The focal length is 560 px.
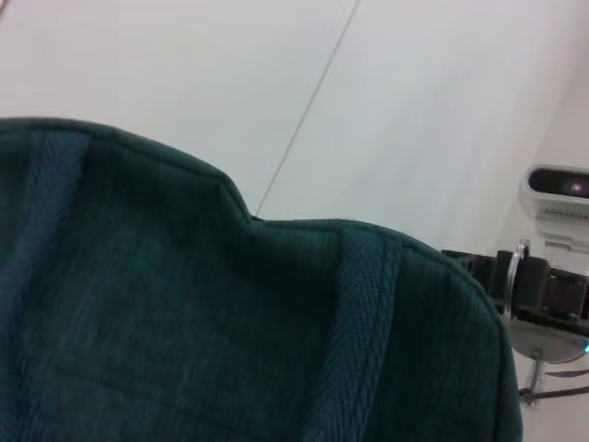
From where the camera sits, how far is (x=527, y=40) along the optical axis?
45.62 inches

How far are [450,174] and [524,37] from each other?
0.321 m

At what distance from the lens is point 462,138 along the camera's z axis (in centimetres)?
108.0

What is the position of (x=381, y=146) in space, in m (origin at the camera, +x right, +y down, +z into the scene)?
(0.142, -0.117, 0.855)

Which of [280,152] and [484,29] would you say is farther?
[484,29]

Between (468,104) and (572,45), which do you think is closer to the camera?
(468,104)

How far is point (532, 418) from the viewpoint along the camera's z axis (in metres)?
1.400

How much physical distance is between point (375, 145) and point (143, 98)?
1.382 feet

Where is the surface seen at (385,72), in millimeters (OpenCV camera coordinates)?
(135, -213, 789)

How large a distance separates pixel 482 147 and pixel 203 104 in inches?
30.91

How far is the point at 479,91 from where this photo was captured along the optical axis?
1060mm

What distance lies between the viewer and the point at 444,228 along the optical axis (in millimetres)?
1181

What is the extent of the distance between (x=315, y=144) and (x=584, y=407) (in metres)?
1.080

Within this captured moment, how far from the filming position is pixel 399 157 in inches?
35.86

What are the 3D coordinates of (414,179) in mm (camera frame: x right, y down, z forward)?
(220, -78, 981)

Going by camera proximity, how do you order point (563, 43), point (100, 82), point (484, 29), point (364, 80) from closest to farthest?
point (100, 82) < point (364, 80) < point (484, 29) < point (563, 43)

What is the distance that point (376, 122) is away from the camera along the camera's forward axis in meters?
0.820

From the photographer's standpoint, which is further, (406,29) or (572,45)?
(572,45)

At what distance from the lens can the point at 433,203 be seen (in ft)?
3.564

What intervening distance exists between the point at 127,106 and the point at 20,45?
10.3 cm

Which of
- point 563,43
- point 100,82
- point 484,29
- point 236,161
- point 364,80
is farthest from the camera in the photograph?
point 563,43

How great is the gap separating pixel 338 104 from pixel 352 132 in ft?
0.196

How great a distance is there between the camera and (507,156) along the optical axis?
1320mm
